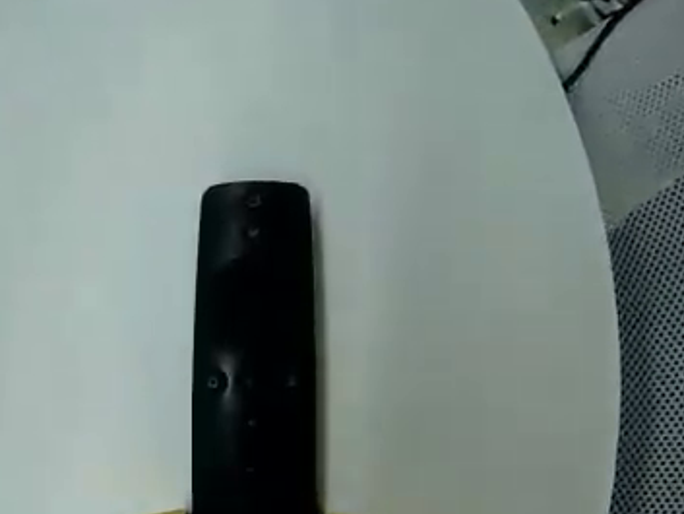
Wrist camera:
- which of the spot at (456, 369) and the black remote control seen at (252, 396) does the camera see from farther away
- The spot at (456, 369)
- How far away from the viewer does the spot at (12, 30) sit, in cm? Round it. Spell it out.
- Eighteen centimetres
- Find the depth of the spot at (485, 480). Answer in cm. Round it. Spell it out.
- Thirteen centimetres
- Determine whether the spot at (103, 439) is positioned farther from the camera than the spot at (279, 59).
- No
- From this vantage point, how far off is the spot at (332, 379), in cm? Round it. Spell it out.
- Fourteen centimetres
- From the black remote control seen at (252, 396), how far is the spot at (279, 59), in cm? Round it. Spell it out.
- Sixteen centimetres
